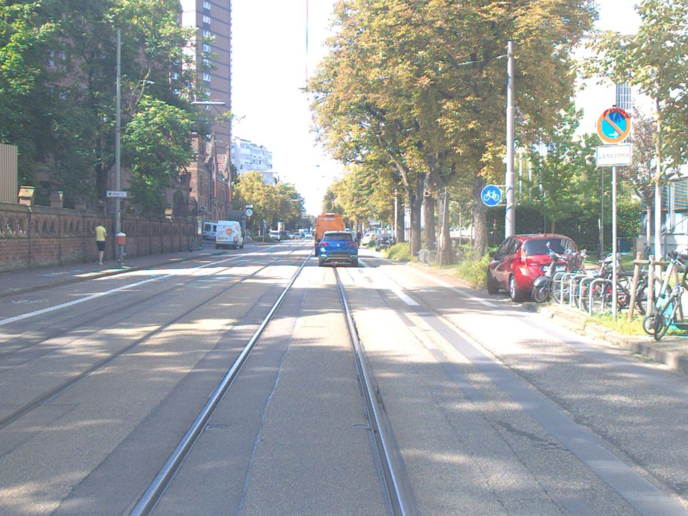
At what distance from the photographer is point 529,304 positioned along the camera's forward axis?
1845 centimetres

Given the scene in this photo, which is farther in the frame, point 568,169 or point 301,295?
point 568,169

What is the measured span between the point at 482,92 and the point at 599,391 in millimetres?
19196

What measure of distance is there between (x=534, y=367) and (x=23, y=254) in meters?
24.1

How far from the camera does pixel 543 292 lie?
1864cm

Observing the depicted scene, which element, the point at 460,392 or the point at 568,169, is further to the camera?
the point at 568,169

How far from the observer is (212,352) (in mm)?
10612

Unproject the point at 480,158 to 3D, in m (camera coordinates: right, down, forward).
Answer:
(4.62, -3.22, 28.48)

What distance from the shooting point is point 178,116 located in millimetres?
47248

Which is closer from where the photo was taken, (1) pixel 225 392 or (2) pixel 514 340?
(1) pixel 225 392

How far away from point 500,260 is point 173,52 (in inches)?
1242

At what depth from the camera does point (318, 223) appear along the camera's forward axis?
5398 cm

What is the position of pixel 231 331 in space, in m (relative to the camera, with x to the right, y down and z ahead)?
(-1.72, 1.06, 12.86)

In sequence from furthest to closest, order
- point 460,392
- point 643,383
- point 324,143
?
point 324,143
point 643,383
point 460,392

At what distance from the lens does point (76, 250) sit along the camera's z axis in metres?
36.0

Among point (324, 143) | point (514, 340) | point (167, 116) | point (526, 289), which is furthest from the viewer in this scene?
point (324, 143)

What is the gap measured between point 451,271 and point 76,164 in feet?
69.0

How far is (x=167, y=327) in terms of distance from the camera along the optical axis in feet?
43.6

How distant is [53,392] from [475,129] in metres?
20.8

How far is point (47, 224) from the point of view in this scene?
106ft

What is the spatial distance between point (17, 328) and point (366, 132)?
41.0 m

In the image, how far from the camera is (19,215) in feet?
95.3

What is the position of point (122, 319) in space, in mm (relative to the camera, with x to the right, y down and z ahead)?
(-3813, 1007, 14545)
